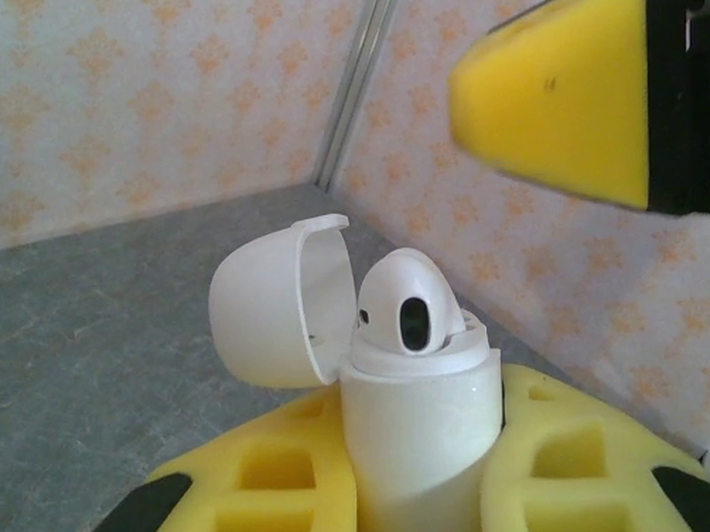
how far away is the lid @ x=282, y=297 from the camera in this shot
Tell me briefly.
The estimated depth of the lid @ x=282, y=297 from the camera is 6.4 centimeters.
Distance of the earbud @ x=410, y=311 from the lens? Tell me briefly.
The earbud @ x=410, y=311 sits 6.7 centimeters from the camera.
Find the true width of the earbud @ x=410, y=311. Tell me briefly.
For the earbud @ x=410, y=311, the width is 1.2 centimeters.
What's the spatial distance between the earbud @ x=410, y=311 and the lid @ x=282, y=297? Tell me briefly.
The lid @ x=282, y=297 lies at a distance from the earbud @ x=410, y=311 of about 1.5 centimeters.
